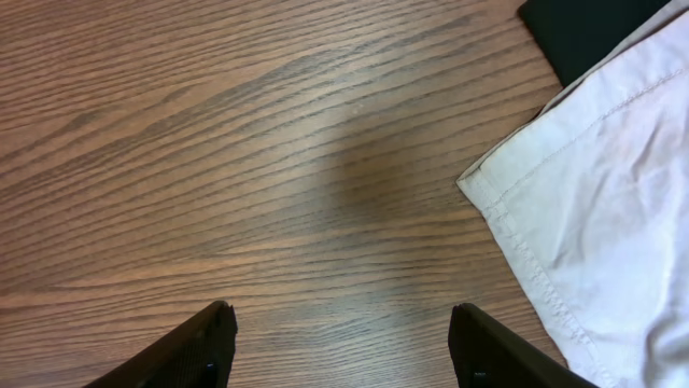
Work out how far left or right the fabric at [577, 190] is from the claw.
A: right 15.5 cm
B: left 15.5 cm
A
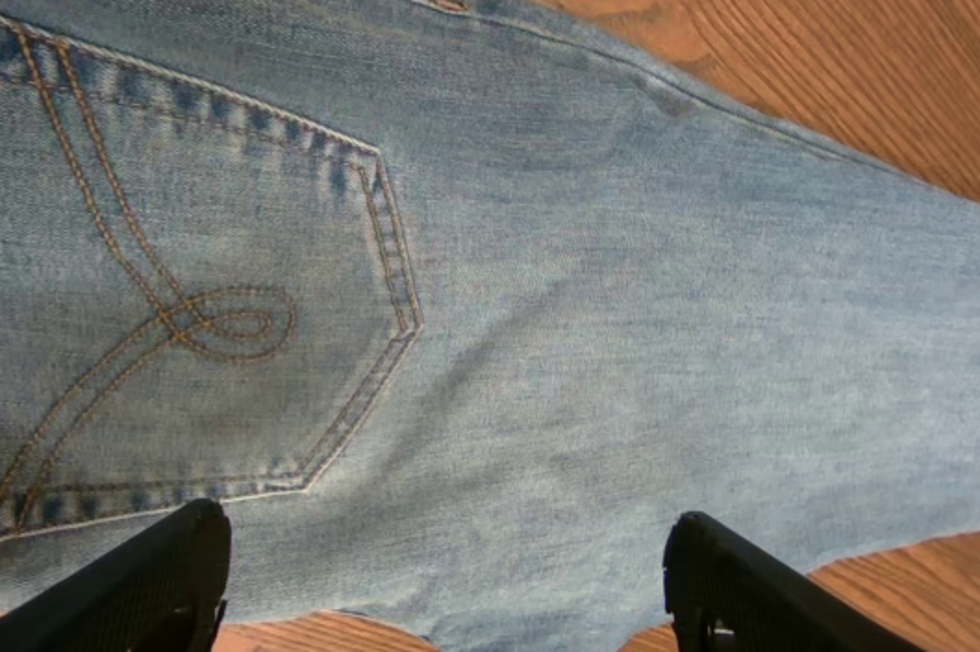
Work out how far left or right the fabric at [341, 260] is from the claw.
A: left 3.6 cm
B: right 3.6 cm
A
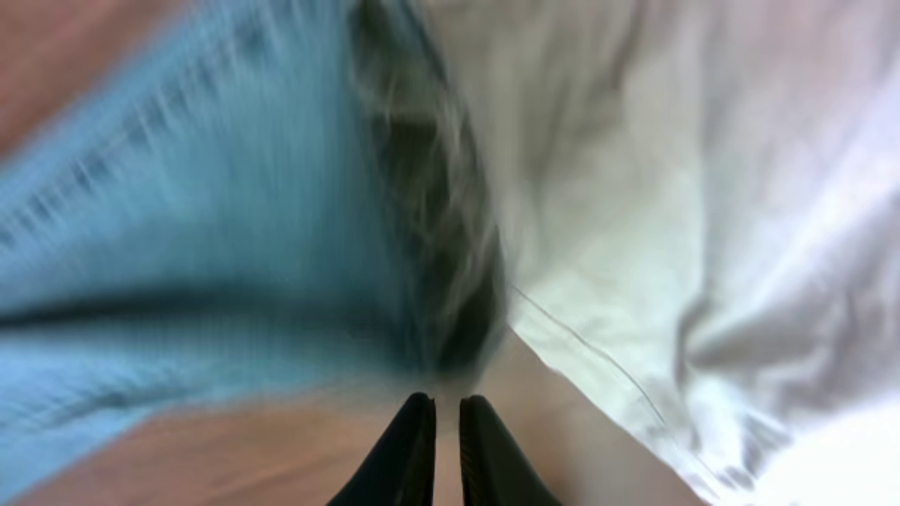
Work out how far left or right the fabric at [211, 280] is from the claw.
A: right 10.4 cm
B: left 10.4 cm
B
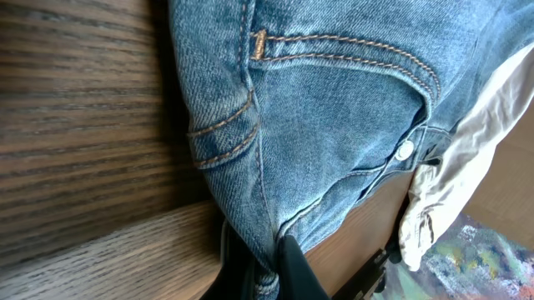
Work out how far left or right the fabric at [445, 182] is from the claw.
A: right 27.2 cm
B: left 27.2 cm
A
